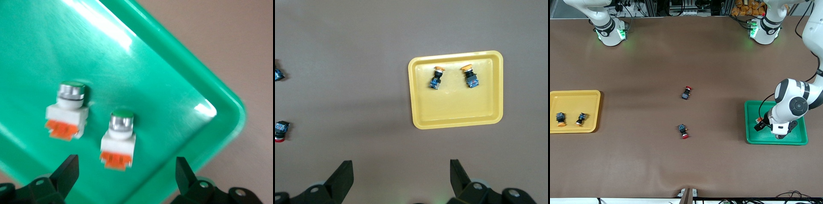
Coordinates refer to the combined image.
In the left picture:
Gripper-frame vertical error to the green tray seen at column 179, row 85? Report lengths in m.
0.081 m up
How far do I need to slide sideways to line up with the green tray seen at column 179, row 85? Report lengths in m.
0.059 m to the right
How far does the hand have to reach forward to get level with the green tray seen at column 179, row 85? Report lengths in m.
around 0.038 m
